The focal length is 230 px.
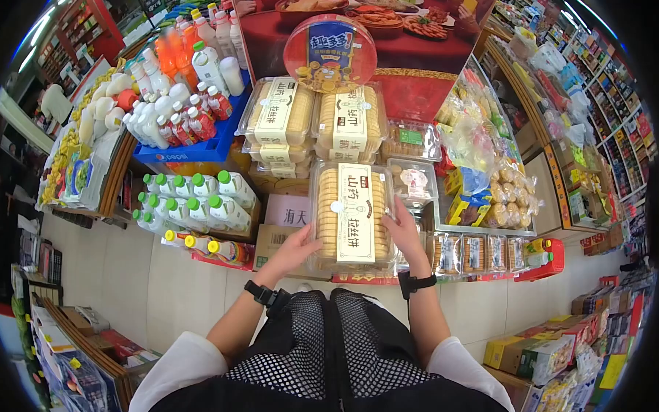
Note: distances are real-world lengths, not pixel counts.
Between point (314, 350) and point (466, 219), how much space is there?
78.6cm

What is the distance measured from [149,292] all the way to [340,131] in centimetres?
194.1

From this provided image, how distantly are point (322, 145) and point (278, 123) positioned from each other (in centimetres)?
13.4

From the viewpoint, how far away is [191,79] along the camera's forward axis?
67.8cm

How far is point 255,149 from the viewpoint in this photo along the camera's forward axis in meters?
0.645

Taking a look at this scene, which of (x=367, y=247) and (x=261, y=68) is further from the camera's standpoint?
(x=261, y=68)

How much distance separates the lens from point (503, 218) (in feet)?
2.347

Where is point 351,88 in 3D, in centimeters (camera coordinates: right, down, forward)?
(6.7, -34.2, 59.1)

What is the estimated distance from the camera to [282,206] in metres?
1.011

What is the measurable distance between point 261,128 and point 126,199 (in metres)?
1.517

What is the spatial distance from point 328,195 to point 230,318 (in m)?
0.353

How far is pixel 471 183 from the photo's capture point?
751mm

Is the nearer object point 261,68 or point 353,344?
point 353,344

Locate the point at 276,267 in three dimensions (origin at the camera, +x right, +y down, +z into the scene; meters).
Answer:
(-0.106, 0.122, 0.426)

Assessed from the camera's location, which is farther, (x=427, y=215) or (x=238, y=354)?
(x=427, y=215)

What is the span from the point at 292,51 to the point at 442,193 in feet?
2.636

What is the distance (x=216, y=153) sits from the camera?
650 mm

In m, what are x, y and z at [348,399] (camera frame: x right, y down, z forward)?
(0.024, 0.214, 0.180)

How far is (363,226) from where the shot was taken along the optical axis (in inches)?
20.18

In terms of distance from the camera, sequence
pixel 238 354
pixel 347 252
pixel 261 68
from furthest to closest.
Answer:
pixel 261 68 → pixel 347 252 → pixel 238 354

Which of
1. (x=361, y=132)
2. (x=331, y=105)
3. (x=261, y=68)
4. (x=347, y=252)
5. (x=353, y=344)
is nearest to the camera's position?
(x=353, y=344)

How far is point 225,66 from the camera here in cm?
60.1

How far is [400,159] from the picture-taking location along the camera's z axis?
82.2 centimetres
